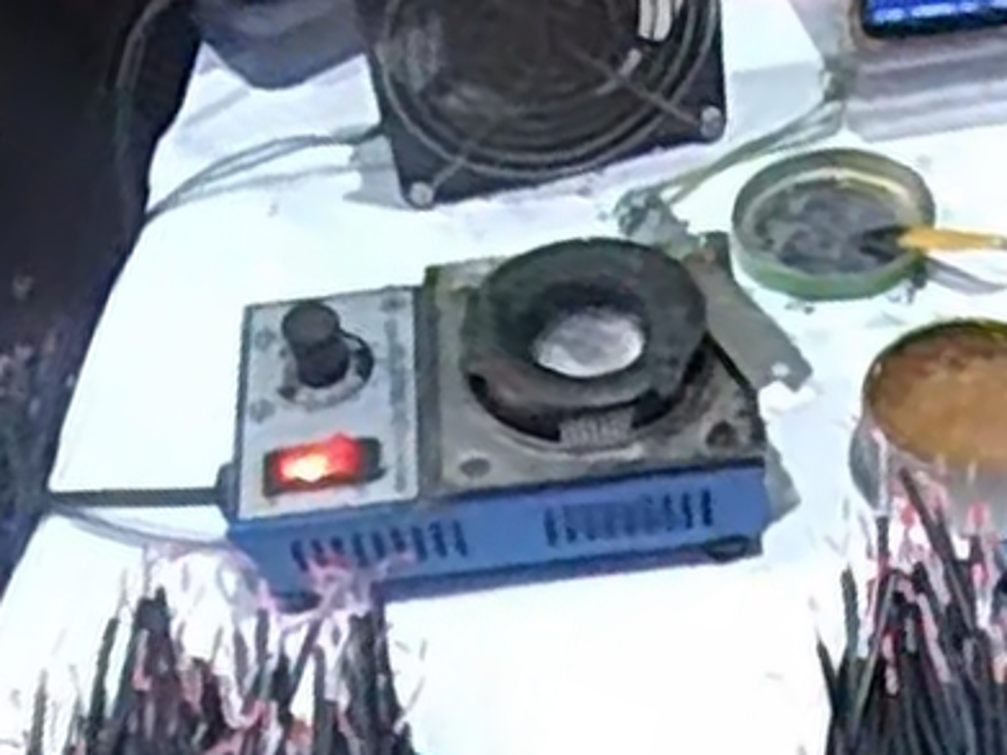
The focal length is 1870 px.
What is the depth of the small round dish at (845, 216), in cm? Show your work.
Opposite edges: (731, 219), (935, 219)
Real size ≈ 7.0 cm
Size in the image = 935 − 731 = 204 px
Distance = focal length × real size ÷ size in the image = 1870 × 7.0 ÷ 204 = 64.2 cm
